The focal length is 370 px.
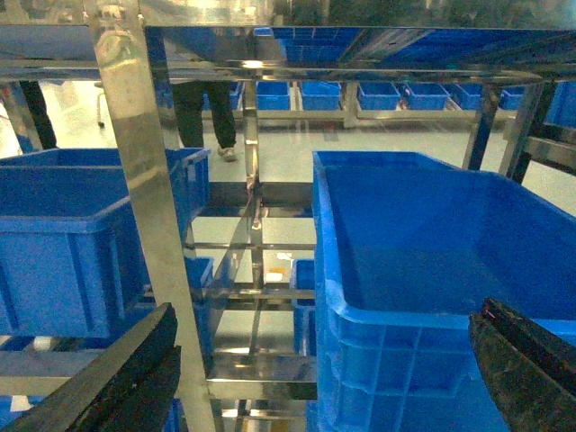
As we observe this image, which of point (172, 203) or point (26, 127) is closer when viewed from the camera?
point (172, 203)

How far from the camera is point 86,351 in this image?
47.9cm

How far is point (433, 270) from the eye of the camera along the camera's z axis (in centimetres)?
65.1

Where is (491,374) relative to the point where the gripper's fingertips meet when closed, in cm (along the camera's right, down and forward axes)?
(4.2, 1.7, -0.6)

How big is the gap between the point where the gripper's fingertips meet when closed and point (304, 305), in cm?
95.0

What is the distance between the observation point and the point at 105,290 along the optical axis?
0.464m

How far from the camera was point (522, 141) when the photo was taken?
0.969 metres

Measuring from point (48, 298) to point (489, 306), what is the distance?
519mm

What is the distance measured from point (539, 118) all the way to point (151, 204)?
40.05 inches

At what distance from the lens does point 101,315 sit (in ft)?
1.544

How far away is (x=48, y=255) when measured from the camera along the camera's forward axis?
0.436m

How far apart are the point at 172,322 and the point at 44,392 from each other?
0.479 meters

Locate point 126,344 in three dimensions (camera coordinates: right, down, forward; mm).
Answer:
(-37, 27, 80)

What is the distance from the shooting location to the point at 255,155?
1059 mm

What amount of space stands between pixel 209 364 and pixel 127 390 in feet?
1.297

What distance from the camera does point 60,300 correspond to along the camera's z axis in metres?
0.459

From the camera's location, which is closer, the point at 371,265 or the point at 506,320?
the point at 506,320

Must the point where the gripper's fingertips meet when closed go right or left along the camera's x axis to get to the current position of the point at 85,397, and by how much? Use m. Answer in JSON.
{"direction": "left", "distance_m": 0.046}

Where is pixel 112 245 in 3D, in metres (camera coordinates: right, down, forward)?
(-0.235, 0.027, 0.467)

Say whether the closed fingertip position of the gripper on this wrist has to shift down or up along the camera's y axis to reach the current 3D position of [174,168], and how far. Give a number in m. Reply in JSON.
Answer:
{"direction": "up", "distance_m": 0.069}

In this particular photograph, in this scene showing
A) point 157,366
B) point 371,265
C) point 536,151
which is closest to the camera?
point 157,366

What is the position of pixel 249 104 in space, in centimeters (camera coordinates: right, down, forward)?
(-12.3, -32.6, 99.0)

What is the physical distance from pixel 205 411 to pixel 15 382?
22.9 cm

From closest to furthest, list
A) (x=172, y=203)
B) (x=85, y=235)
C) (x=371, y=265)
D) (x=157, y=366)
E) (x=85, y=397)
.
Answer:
(x=85, y=397) < (x=157, y=366) < (x=172, y=203) < (x=85, y=235) < (x=371, y=265)

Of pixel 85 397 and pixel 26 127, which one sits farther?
pixel 26 127

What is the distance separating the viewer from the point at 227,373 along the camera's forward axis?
44.5 centimetres

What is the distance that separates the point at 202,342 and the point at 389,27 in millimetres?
358
